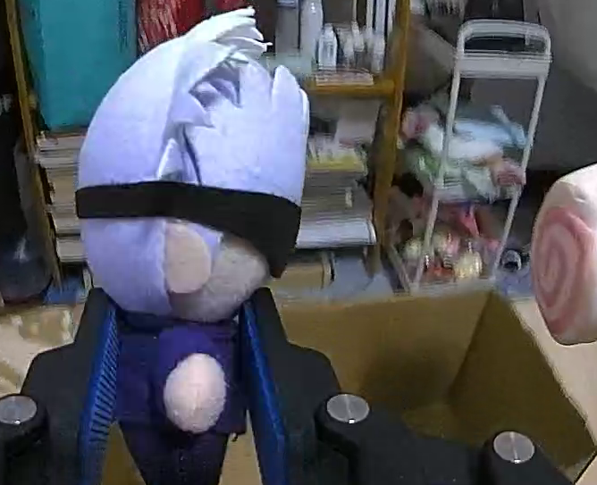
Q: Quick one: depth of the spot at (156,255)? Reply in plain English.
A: The depth of the spot at (156,255) is 9.9 cm.
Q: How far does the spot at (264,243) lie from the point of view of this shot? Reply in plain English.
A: The spot at (264,243) lies at roughly 10.9 cm from the camera.
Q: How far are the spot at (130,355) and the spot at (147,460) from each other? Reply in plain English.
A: The real-world distance between the spot at (130,355) and the spot at (147,460) is approximately 2.3 cm.
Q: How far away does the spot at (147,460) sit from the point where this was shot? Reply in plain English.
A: The estimated depth of the spot at (147,460) from the camera is 10.6 cm.
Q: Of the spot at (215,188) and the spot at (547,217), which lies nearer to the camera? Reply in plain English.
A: From the camera's viewpoint, the closer of the spot at (215,188) and the spot at (547,217) is the spot at (215,188).
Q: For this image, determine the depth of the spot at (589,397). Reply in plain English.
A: From the viewpoint of this photo, the spot at (589,397) is 41.1 cm away.
